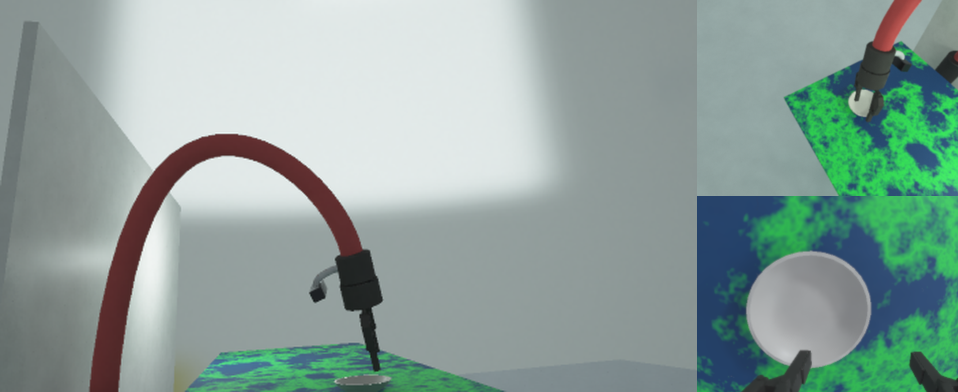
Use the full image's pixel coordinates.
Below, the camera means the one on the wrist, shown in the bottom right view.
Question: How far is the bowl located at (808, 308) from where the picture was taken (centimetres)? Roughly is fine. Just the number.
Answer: 18

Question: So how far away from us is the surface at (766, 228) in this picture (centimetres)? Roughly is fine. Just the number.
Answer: 16

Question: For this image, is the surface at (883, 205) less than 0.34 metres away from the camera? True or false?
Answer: True

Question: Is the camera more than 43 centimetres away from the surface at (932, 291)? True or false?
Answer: False

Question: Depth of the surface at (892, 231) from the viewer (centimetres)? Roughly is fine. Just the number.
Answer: 17

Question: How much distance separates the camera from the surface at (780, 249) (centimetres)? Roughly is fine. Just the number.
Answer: 16

